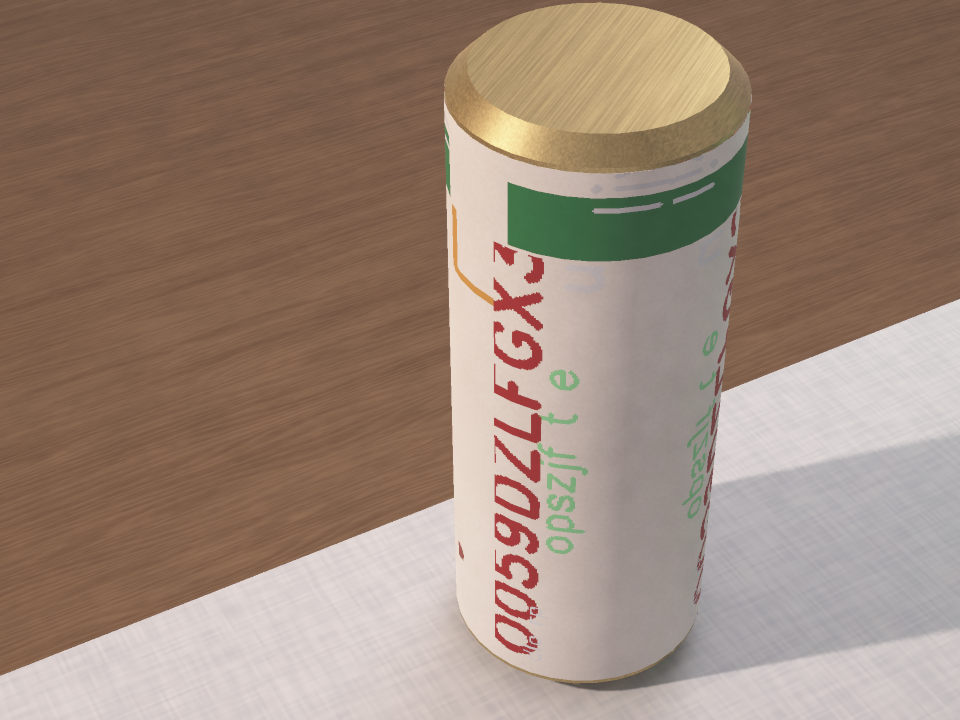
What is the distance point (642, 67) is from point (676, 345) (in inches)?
1.94

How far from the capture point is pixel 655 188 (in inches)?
11.09

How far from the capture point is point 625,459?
1.045 ft

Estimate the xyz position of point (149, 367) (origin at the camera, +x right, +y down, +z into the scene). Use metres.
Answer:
(-0.360, 0.008, 1.879)

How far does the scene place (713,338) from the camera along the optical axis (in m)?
0.314

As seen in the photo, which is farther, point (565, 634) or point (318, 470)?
point (318, 470)

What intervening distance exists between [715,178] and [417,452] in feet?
4.887

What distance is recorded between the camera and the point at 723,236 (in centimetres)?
30.0

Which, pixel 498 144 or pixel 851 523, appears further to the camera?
pixel 851 523

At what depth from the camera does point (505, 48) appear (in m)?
0.300

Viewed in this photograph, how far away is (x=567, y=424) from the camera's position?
313 millimetres

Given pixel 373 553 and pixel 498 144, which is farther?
pixel 373 553

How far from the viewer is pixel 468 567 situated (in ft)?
1.168

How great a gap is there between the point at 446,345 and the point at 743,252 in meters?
0.388

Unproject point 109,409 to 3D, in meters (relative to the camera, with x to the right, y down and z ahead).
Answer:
(-0.392, 0.052, 1.826)

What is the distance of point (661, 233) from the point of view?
0.288 meters

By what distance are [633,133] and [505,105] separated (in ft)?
0.073
